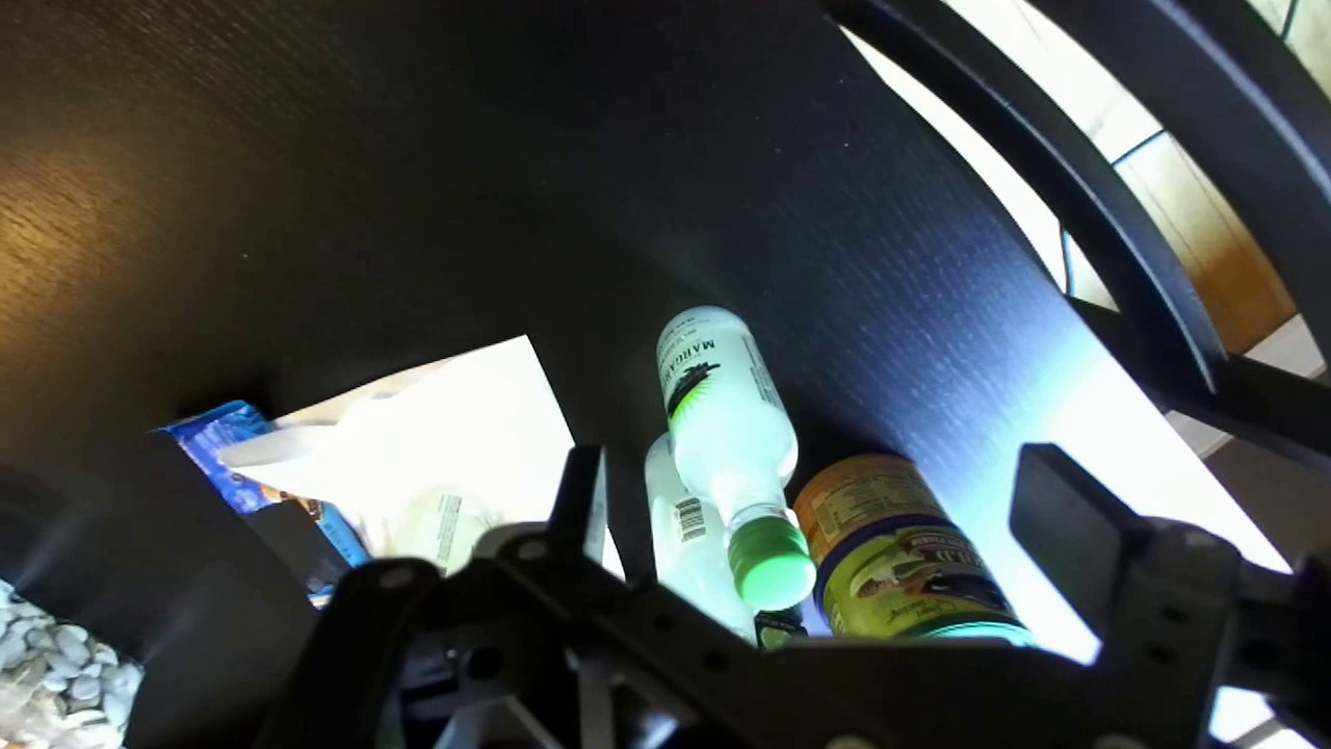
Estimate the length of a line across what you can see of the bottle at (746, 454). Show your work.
Real span ~ 4.5 cm
Edge pixels: (683, 482), (793, 434)
Span in the image = sqrt((793 - 683)**2 + (482 - 434)**2) = 120 px
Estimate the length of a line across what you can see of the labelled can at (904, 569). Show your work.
Real span ~ 7.6 cm
Edge pixels: (827, 618), (962, 533)
Span in the image = sqrt((962 - 827)**2 + (618 - 533)**2) = 160 px
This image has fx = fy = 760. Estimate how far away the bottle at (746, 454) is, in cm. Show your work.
Distance from the camera = focal length * real span / span in the image = 760 * 4.5 / 120 = 28.5 cm
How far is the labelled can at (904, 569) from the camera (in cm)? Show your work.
Distance from the camera = focal length * real span / span in the image = 760 * 7.6 / 160 = 36.1 cm
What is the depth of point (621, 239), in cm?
35.0
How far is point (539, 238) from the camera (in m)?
0.346
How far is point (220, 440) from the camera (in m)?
0.352
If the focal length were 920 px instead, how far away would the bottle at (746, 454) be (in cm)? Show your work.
Distance from the camera = focal length * real span / span in the image = 920 * 4.5 / 120 = 34.5 cm
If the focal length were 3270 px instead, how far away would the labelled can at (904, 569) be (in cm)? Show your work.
Distance from the camera = focal length * real span / span in the image = 3270 * 7.6 / 160 = 155.3 cm
